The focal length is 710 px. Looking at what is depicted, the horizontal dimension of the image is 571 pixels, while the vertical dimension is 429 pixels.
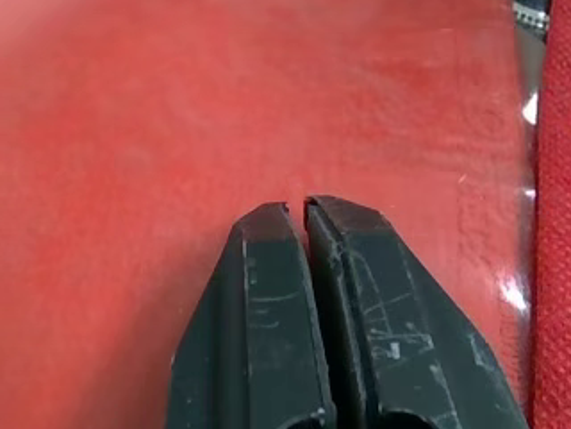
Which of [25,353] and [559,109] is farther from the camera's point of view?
[559,109]

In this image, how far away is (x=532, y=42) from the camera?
0.457 ft

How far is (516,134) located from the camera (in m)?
0.126

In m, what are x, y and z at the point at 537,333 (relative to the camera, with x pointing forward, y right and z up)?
(0.104, 0.035, -0.017)

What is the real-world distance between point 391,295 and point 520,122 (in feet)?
0.221

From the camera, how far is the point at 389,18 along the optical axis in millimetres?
143

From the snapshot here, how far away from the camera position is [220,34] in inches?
5.39

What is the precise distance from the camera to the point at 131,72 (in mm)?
129

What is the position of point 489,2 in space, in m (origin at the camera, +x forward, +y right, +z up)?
(0.146, 0.043, 0.044)

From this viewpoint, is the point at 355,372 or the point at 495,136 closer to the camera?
the point at 355,372

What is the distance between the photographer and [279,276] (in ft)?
0.250

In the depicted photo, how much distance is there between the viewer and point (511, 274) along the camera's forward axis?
0.353 feet

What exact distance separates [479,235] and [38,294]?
6.7 cm

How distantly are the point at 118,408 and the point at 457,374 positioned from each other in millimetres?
47

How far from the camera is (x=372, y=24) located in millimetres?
142

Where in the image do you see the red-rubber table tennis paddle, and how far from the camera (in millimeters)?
(104, 233), 109 millimeters
